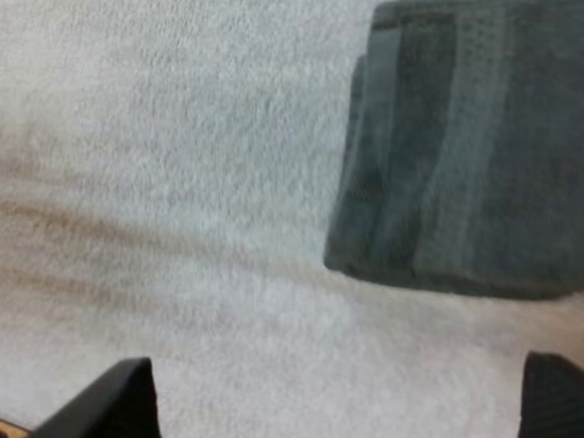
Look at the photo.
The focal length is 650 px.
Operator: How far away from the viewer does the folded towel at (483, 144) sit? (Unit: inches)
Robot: 11.2 in
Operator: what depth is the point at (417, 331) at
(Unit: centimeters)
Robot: 29.8 cm
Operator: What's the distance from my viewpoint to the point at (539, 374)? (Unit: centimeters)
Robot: 10.4 cm
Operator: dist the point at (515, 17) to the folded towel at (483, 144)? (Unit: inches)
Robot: 2.2 in
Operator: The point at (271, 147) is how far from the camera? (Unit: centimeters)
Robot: 35.5 cm
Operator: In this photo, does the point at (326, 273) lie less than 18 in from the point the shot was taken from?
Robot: Yes
